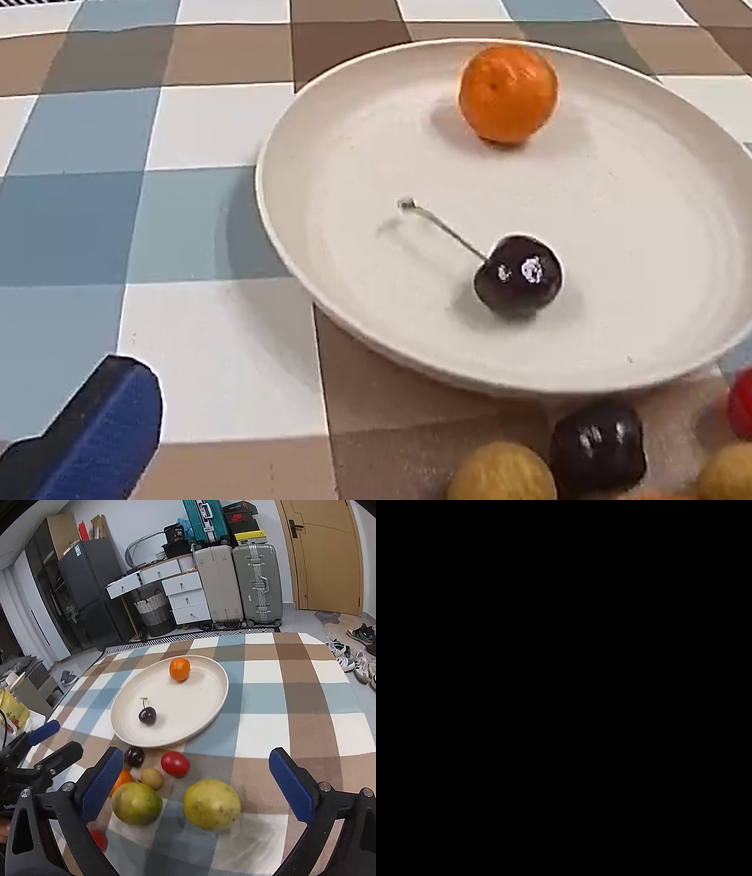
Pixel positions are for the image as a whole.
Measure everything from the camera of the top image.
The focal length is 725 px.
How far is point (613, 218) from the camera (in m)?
0.31
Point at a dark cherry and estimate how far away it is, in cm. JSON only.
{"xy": [518, 278], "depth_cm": 25.2}
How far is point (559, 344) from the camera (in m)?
0.26
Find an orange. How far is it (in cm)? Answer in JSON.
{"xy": [506, 94], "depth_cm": 31.5}
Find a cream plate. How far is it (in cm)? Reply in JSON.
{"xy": [666, 335], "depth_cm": 26.0}
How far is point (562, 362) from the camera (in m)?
0.25
